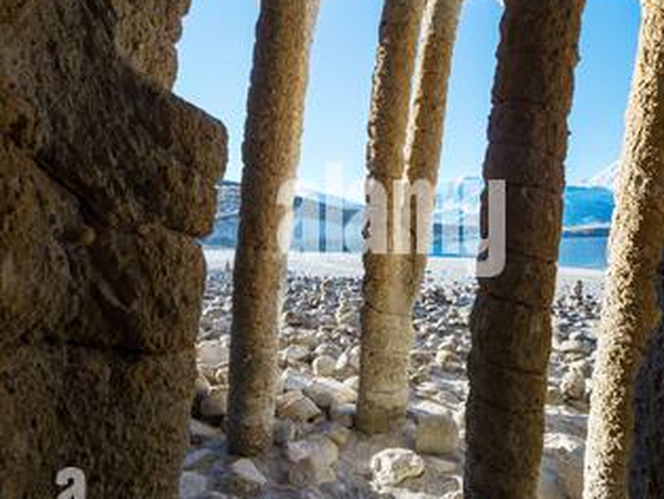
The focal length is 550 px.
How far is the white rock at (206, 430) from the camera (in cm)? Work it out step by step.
Endpoints: (188, 431), (220, 431)
Physical span ≈ 35.7 cm
Apparent span = 220 − 188 = 32 px
Distance from the camera = focal length × physical span / apparent span = 550 × 35.7 / 32 = 613.6 cm
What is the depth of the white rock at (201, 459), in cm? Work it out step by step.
Endpoints: (183, 463), (215, 455)
Physical span ≈ 32.3 cm
Apparent span = √((215 − 183)² + (463 − 455)²) = 33 px
Distance from the camera = focal length × physical span / apparent span = 550 × 32.3 / 33 = 538.3 cm
